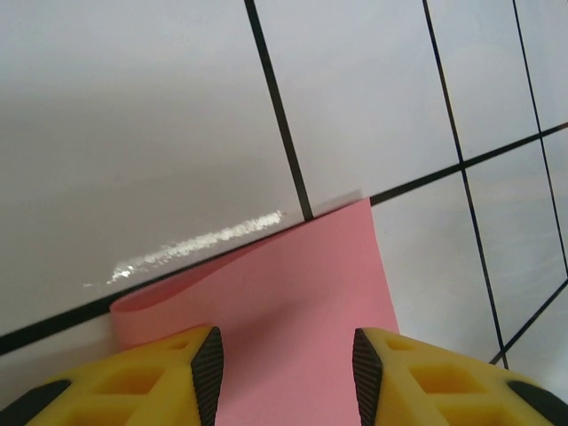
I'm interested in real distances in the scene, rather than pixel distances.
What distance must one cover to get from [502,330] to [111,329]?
0.189m

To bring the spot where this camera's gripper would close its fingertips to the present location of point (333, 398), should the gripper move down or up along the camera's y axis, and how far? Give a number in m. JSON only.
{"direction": "down", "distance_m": 0.028}

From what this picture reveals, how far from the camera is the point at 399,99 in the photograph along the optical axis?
0.487 feet

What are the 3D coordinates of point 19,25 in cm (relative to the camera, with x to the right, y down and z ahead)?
(-5.8, -4.2, 7.7)

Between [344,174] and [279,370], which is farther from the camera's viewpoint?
[344,174]

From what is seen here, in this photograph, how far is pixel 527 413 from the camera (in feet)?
0.177

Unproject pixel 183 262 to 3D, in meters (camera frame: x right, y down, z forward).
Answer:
(-0.026, 0.013, 0.094)

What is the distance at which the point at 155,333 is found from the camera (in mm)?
88

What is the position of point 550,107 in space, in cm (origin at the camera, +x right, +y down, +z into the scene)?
(18.4, -7.4, 23.8)

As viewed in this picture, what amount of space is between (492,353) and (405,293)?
7.6 cm

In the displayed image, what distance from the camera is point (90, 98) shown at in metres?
0.084

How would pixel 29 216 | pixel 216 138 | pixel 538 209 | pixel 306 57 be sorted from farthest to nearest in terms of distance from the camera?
1. pixel 538 209
2. pixel 306 57
3. pixel 216 138
4. pixel 29 216

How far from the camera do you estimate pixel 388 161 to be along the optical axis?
142 millimetres

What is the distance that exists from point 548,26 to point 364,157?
0.725ft

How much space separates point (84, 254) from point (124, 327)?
2.0cm

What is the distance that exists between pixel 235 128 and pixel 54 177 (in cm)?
4.9

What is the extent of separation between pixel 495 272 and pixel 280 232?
135 millimetres

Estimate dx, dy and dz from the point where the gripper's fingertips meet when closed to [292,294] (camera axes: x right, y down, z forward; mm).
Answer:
(2, -9, 18)

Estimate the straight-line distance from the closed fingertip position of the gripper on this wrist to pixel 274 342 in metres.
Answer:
0.015

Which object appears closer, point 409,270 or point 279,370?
point 279,370

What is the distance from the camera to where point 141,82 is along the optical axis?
0.298 feet

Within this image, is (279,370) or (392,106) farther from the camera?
(392,106)

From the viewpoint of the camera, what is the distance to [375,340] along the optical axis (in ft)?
0.263

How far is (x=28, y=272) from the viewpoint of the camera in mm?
75

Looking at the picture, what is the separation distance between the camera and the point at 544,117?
0.231 metres

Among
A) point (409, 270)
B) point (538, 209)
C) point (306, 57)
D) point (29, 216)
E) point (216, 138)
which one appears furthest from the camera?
point (538, 209)

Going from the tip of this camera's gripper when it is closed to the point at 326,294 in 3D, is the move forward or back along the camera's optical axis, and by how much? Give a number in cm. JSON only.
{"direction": "forward", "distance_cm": 2.6}
